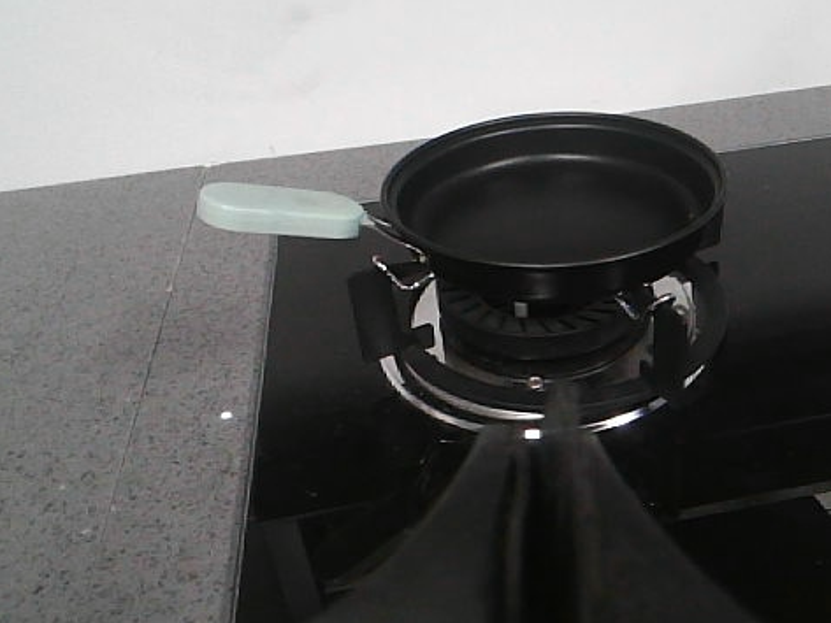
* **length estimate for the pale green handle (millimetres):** 65
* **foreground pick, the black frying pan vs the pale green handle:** pale green handle
